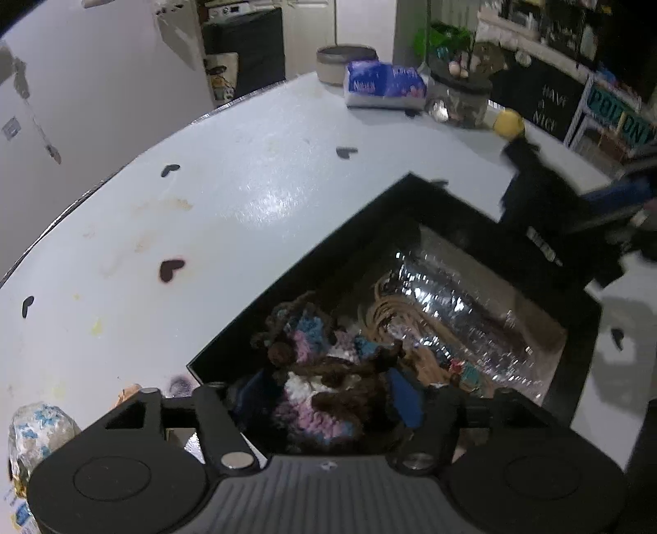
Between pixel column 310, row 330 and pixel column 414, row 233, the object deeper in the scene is pixel column 414, row 233.
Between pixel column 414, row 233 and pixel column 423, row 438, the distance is 19.4 centimetres.
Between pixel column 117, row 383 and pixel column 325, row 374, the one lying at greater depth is pixel column 117, row 383.
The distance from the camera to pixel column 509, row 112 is 33.9 centimetres.
